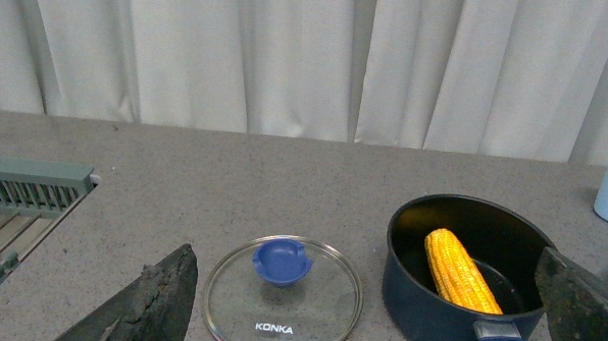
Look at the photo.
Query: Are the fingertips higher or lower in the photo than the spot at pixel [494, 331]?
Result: higher
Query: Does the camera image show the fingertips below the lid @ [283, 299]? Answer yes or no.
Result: no
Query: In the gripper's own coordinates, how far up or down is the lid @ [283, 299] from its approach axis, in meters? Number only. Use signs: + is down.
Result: 0.253
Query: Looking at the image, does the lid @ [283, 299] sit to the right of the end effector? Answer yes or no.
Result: no
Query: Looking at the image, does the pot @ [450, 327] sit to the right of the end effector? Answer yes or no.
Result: yes
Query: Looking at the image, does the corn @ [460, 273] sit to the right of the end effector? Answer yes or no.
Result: yes
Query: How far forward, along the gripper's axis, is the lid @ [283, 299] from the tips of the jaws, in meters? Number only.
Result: 0.234
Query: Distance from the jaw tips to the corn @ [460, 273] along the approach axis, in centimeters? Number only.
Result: 22.3
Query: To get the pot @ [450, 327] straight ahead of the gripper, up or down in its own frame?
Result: down
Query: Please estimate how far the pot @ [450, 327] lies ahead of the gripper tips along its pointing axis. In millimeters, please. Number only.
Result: 164
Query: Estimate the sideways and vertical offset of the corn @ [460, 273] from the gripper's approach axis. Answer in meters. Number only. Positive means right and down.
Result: 0.122, 0.207
